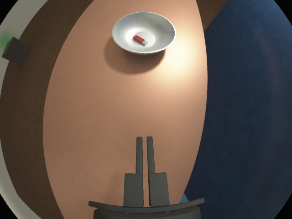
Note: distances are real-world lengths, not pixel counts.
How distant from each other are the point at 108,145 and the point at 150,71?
0.721ft

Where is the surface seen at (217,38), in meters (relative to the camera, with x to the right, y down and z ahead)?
(0.562, -0.562, 0.558)

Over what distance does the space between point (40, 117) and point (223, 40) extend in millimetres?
2120

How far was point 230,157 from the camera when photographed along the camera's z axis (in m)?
0.371

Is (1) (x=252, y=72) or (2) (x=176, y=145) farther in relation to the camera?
(1) (x=252, y=72)

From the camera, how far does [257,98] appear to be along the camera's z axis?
0.263m

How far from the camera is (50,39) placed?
0.949 metres

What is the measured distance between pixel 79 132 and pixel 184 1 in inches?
27.29

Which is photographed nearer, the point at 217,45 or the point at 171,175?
the point at 171,175

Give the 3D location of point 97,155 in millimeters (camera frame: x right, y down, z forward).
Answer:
(-132, 127, 247)

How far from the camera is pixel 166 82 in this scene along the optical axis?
262 millimetres

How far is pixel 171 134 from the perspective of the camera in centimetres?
25.7

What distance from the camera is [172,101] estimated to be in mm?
261

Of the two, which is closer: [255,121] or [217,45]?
[255,121]

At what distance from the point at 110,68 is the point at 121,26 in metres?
0.136

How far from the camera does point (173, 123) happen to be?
0.258m

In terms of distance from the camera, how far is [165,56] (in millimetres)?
265
